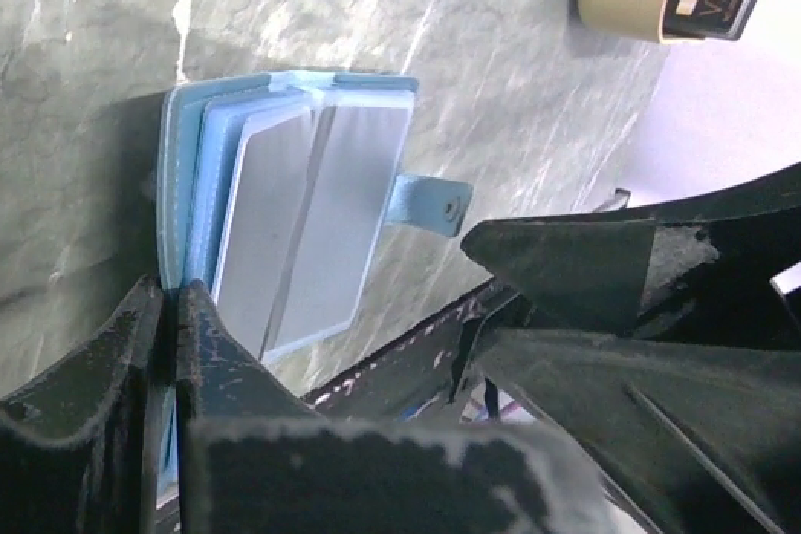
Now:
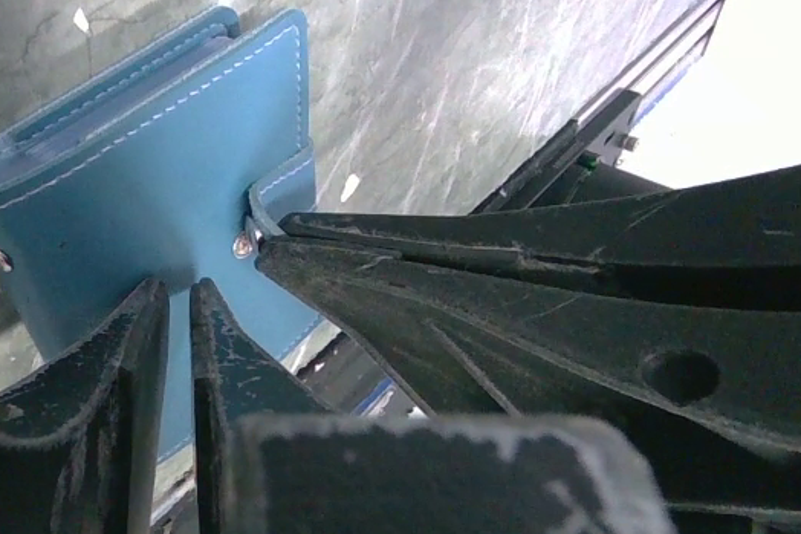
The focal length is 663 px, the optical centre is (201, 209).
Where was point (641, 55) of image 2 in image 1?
hidden
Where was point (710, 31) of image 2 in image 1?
hidden
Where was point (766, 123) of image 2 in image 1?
hidden
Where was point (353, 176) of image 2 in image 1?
hidden
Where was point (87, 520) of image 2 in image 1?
on the gripper
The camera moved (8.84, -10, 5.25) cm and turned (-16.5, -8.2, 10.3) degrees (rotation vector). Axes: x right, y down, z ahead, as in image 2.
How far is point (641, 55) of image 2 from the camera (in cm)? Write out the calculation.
In image 1: hidden, so can't triangulate
Estimated depth ≈ 42.4 cm
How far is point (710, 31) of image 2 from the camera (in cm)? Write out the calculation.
In image 1: hidden, so can't triangulate
Estimated depth ≈ 53.7 cm
